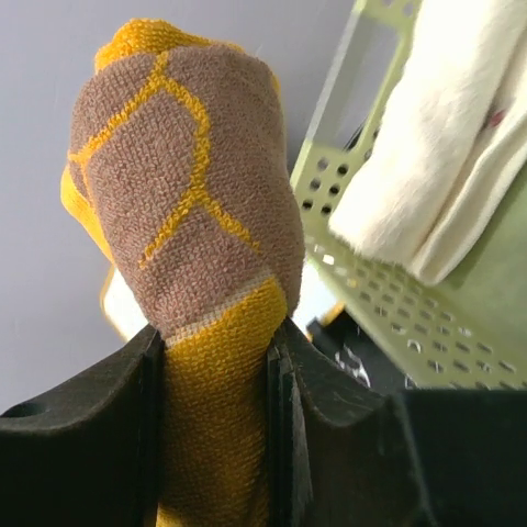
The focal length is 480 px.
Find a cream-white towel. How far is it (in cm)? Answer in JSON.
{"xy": [457, 142], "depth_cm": 25.6}
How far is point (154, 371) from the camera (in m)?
0.097
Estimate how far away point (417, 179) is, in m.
0.264
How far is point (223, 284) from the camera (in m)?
0.108
